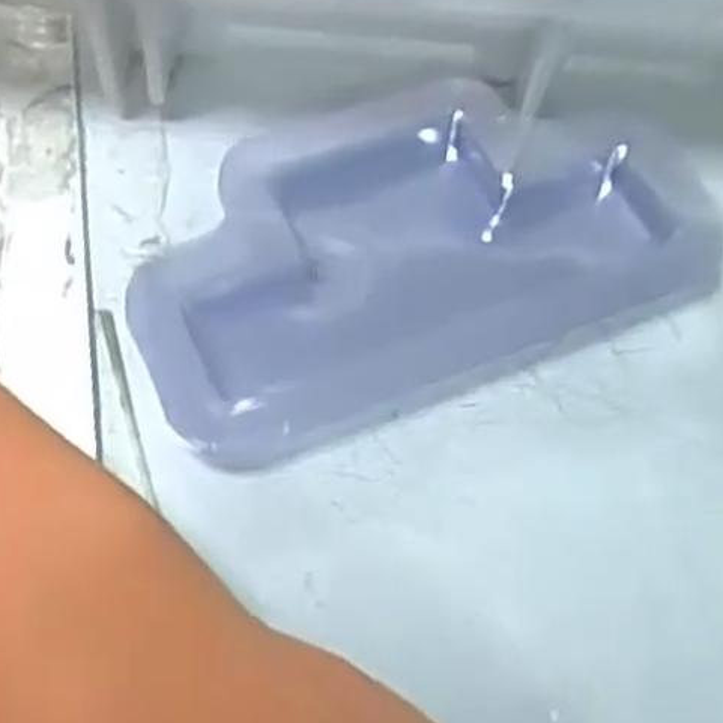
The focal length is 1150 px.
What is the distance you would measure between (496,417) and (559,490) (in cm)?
2.3

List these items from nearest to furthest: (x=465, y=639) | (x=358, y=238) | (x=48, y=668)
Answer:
1. (x=48, y=668)
2. (x=465, y=639)
3. (x=358, y=238)

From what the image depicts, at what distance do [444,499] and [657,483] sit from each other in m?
0.048

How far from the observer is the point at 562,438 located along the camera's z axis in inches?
10.47

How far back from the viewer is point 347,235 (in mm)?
284

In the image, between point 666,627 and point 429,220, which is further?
point 429,220

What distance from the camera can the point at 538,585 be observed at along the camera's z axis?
248mm

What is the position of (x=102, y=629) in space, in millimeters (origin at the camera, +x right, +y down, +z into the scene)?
(-43, 44, 188)

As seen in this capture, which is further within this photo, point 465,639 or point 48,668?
point 465,639

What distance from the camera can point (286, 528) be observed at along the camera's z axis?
0.253 meters

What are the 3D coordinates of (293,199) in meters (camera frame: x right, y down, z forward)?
(-0.017, -0.040, 0.284)

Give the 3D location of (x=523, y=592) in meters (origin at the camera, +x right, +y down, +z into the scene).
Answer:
(0.035, 0.050, 0.248)

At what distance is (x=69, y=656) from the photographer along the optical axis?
0.184 m

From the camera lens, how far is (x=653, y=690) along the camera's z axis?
24.1cm

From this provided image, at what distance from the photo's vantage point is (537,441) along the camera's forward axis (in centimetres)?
26.6

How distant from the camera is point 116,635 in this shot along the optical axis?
7.42 inches

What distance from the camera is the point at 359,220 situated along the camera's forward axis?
287mm

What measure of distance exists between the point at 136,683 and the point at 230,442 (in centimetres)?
8.1

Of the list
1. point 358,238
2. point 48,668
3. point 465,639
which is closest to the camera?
point 48,668

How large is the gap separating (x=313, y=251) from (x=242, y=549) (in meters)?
0.076

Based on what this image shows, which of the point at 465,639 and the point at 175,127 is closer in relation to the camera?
the point at 465,639

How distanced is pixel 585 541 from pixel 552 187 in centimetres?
9.4
